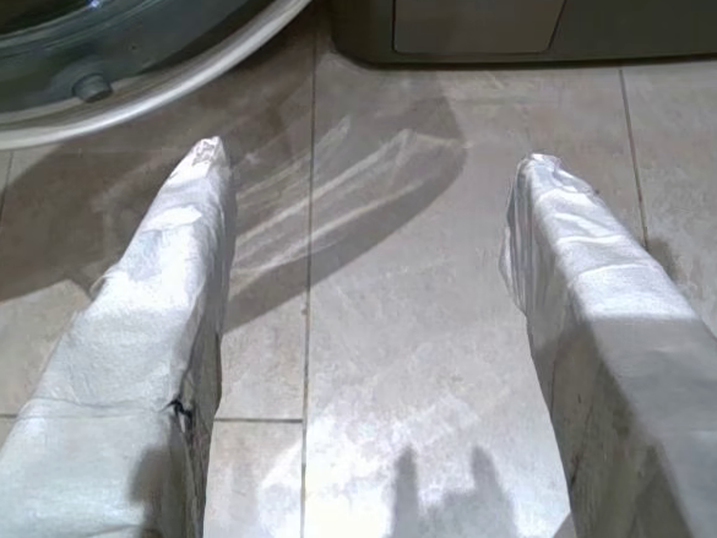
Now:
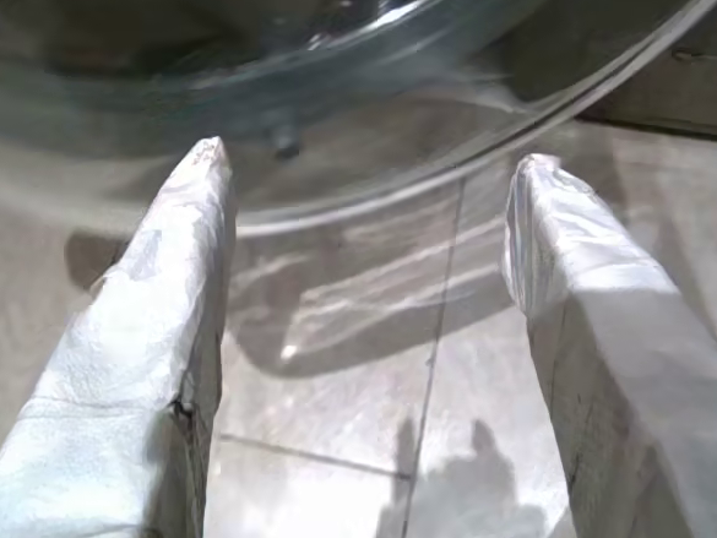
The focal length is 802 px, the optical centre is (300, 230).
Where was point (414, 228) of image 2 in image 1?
[272, 192]
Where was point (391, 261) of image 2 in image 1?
[256, 226]
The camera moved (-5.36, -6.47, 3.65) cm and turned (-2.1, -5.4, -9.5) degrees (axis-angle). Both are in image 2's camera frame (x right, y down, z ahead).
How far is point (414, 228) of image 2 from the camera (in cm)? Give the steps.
In image 1: (272, 192)
Lens distortion: small
Without the rotation = (272, 192) rotated by (2.1, 5.4, 9.5) degrees = (356, 165)
Parallax in y = 165 − 228 = -63 px
Pixels from centre = 165 − 230 = -65 px
Depth = (focal length × move down − pixels from centre × move ahead) ÷ parallax = (802 × (-6.47) − (-65) × 3.65) ÷ (-63) = (-5188.94 − (-237.25)) ÷ (-63) = -4951.69 ÷ (-63) = 78.6 cm
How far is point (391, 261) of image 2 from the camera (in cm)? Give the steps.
In image 1: (256, 226)
Lens distortion: small
Without the rotation = (256, 226) rotated by (2.1, 5.4, 9.5) degrees = (335, 196)
Parallax in y = 196 − 261 = -65 px
Pixels from centre = 196 − 230 = -34 px
Depth = (focal length × move down − pixels from centre × move ahead) ÷ parallax = (802 × (-6.47) − (-34) × 3.65) ÷ (-65) = (-5188.94 − (-124.1)) ÷ (-65) = -5064.84 ÷ (-65) = 77.9 cm
